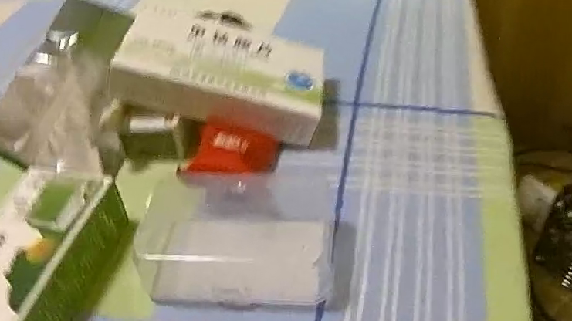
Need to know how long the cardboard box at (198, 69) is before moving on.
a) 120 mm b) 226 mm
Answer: a) 120 mm
